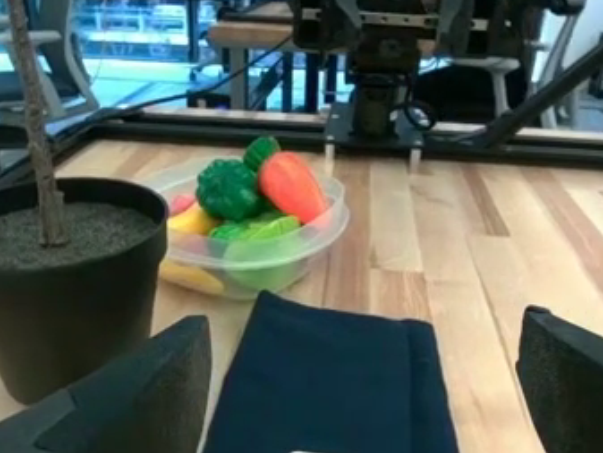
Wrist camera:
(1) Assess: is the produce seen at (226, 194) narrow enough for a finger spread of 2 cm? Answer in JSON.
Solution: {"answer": false}
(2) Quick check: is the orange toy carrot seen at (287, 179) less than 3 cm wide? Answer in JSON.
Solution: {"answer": false}
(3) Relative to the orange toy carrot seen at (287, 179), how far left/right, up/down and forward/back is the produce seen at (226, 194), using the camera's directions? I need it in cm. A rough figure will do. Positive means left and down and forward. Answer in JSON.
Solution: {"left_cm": 5, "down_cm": 1, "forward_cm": 0}
